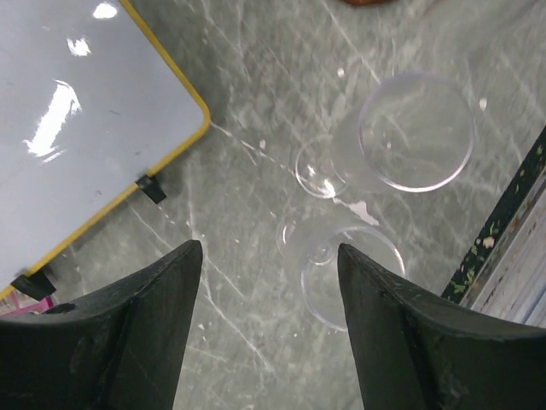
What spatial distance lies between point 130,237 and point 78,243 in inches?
2.17

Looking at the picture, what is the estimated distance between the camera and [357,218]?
360 mm

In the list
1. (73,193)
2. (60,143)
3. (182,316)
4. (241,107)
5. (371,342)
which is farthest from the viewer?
(241,107)

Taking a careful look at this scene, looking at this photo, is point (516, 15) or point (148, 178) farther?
point (516, 15)

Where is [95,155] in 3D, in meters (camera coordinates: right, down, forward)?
(-0.158, -0.046, 0.296)

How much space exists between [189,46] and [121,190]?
16.3 cm

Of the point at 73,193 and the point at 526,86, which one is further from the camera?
the point at 526,86

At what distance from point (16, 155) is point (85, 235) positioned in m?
0.106

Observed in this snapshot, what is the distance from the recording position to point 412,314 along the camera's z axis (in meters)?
0.073

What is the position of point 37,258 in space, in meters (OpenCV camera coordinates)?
(-0.222, 0.048, 0.312)

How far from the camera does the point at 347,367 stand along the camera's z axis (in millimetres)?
368

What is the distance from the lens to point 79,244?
34.9 centimetres

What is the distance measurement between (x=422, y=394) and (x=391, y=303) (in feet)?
0.069

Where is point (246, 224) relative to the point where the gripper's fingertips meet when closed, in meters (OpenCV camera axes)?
(-0.028, -0.001, 0.206)

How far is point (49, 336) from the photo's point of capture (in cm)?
5.0

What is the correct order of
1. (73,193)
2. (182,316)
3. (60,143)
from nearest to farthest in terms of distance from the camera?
(182,316)
(60,143)
(73,193)

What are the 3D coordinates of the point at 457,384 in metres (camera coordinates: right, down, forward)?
(0.032, 0.031, 0.057)

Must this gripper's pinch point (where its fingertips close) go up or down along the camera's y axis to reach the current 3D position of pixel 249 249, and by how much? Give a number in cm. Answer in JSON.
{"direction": "down", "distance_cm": 2.6}

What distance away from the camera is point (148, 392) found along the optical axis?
9.0 cm

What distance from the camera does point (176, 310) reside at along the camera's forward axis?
113 millimetres

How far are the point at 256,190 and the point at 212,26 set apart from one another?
0.579ft

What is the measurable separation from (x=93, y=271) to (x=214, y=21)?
29.0 cm

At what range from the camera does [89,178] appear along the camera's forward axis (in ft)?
0.990

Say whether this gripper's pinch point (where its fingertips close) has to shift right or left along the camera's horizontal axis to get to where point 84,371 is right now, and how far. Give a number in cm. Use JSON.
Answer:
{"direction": "left", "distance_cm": 3.5}

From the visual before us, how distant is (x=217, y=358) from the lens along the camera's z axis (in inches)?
14.20

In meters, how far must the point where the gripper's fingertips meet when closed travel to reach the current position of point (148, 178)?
0.206

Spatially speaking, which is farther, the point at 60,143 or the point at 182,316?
the point at 60,143
